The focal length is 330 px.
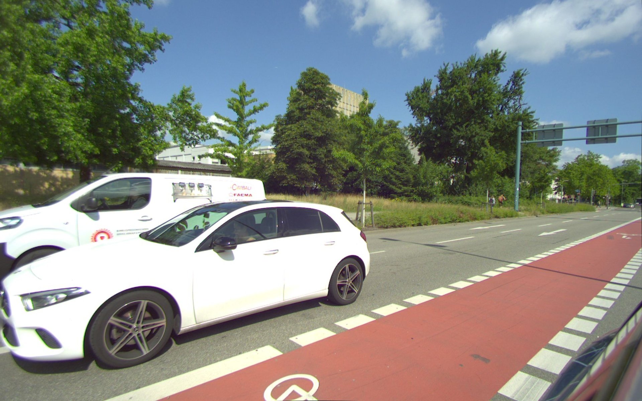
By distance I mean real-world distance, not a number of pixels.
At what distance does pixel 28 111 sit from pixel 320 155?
1816cm

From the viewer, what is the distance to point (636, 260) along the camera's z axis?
8454 mm

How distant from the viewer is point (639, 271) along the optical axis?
285 inches

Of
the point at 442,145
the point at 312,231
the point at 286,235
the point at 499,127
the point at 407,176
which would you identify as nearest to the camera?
the point at 286,235

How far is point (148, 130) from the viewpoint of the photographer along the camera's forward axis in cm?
1729

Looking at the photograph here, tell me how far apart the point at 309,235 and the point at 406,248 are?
633 cm

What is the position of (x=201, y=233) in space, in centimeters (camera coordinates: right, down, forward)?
(-121, 37, 349)

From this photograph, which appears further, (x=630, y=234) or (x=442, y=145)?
(x=442, y=145)

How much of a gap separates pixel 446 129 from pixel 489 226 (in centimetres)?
2537

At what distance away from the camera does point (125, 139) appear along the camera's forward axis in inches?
632

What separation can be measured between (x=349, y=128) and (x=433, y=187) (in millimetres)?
22259

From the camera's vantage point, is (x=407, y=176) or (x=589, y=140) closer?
(x=589, y=140)

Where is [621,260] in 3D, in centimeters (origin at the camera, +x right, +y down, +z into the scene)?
(770, 155, 840)

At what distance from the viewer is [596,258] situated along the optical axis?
8.67 metres

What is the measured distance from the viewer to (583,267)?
748 centimetres

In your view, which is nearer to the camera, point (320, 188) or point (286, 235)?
point (286, 235)

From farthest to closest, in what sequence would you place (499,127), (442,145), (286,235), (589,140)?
(442,145) > (499,127) > (589,140) > (286,235)

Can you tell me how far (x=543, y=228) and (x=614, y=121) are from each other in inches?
548

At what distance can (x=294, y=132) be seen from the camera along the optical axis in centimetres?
2560

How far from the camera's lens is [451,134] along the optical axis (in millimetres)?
39877

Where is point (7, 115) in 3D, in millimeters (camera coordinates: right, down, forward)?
(-9044, -2297, 9699)

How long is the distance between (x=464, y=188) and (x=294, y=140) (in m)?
26.0

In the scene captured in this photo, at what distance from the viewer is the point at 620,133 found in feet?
79.4
